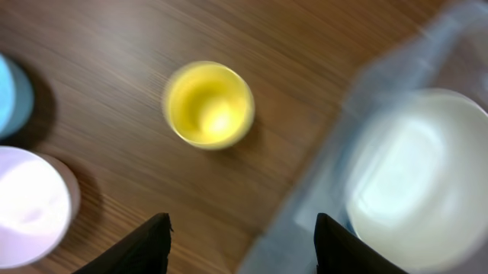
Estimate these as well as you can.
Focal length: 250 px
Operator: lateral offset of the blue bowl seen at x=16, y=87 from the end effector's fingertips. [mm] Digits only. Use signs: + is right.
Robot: -227
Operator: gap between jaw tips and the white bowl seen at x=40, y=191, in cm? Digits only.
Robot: 30.1
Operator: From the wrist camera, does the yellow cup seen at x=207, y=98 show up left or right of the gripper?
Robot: left
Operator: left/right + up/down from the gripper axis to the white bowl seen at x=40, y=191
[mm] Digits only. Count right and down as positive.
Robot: -235, 107
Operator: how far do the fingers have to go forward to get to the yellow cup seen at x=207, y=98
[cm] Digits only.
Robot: 22.4
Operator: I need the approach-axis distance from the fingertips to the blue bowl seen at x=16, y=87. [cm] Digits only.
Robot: 17.0
